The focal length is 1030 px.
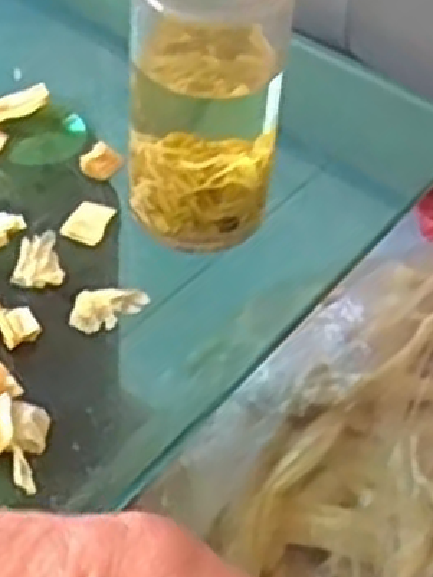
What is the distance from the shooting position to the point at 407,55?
948mm

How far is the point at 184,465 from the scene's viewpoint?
2.472 feet

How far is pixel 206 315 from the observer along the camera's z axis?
857mm

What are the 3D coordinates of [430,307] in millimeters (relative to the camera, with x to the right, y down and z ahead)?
(163, 14, 794)

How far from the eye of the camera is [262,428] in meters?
0.739

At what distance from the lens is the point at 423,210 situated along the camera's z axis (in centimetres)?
115.2

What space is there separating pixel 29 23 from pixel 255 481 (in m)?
0.821

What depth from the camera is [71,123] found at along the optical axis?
569mm

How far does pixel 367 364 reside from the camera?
0.741m

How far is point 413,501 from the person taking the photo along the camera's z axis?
0.701 metres

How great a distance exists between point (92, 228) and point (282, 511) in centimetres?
31.9

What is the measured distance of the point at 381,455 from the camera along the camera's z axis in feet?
2.490

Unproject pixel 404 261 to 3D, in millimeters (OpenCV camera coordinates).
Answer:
(152, -23, 836)

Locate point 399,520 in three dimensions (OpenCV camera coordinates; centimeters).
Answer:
(12.1, 15.1, 70.3)

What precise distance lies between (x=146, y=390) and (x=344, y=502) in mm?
191
